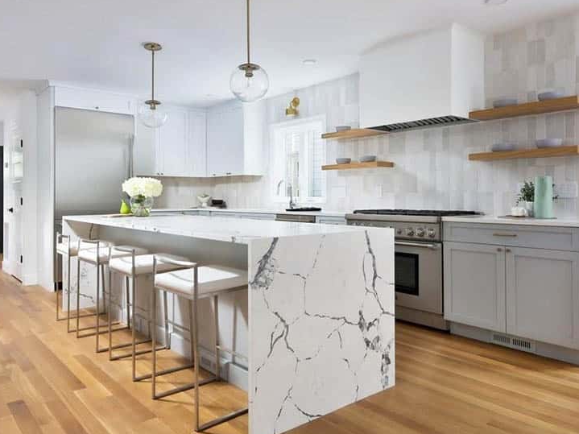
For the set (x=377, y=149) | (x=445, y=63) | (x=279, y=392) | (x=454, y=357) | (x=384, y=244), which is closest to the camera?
(x=279, y=392)

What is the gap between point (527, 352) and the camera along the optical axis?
126 inches

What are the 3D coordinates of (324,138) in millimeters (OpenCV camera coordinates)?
(376, -865, 4973)

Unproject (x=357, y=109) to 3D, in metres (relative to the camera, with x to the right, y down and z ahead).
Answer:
(0.74, -1.18, 5.00)

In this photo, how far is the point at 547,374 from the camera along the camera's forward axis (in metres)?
2.82

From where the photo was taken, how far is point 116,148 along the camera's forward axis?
5.69 metres

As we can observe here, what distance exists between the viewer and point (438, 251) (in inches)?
144

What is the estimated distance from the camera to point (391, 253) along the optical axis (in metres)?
2.60

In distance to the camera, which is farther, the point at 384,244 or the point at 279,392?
the point at 384,244

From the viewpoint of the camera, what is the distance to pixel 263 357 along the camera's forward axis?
6.55ft

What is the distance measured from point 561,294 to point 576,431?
108 centimetres

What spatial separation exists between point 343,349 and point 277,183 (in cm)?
391

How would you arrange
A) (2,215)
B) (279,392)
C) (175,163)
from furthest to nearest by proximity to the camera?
(2,215), (175,163), (279,392)

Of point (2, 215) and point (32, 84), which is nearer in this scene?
point (32, 84)

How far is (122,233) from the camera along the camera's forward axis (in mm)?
4048

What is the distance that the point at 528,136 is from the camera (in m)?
3.70

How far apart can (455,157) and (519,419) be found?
247 cm

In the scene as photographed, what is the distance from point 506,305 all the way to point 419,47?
7.25ft

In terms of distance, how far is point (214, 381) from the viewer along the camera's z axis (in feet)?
8.70

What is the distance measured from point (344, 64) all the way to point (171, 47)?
175 cm

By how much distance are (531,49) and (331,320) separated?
2888 mm

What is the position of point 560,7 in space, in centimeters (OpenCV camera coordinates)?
(195, -151, 336)

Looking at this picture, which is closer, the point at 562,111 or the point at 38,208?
the point at 562,111
